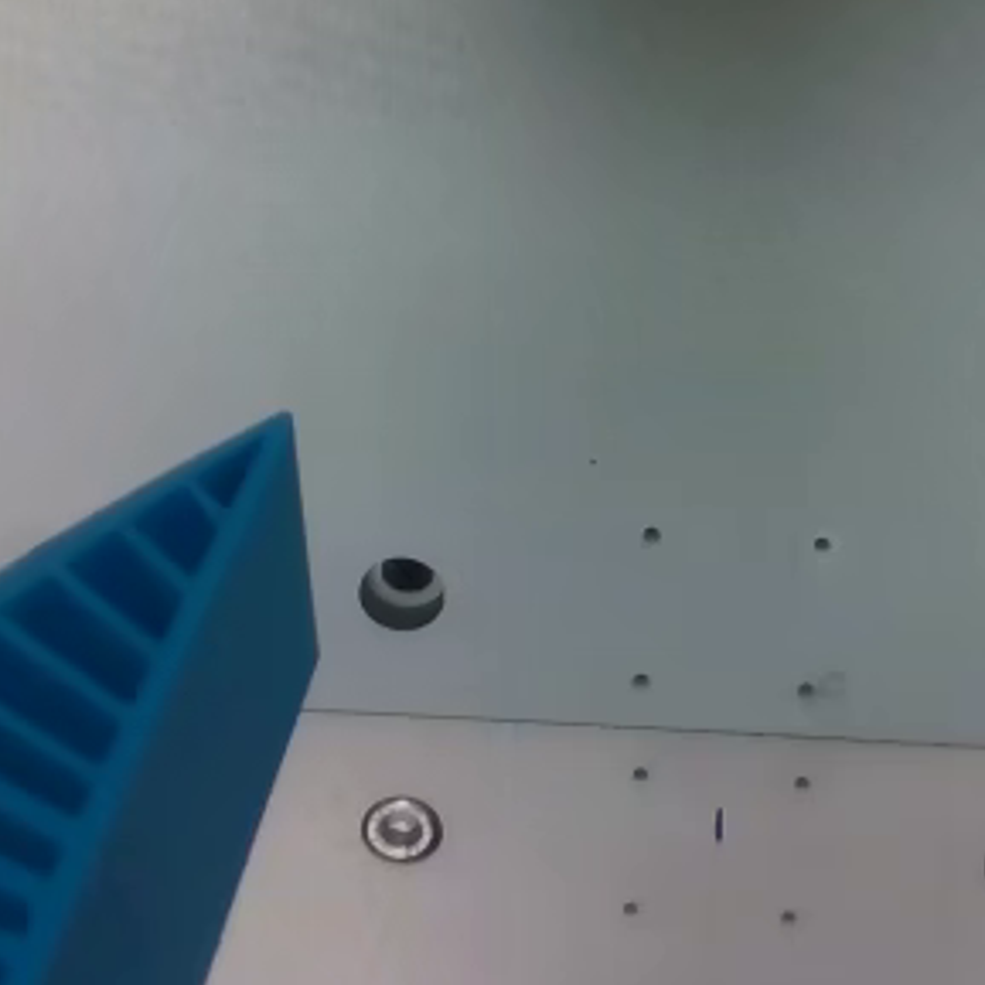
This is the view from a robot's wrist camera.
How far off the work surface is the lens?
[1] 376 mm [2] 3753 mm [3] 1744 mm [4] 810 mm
[1]
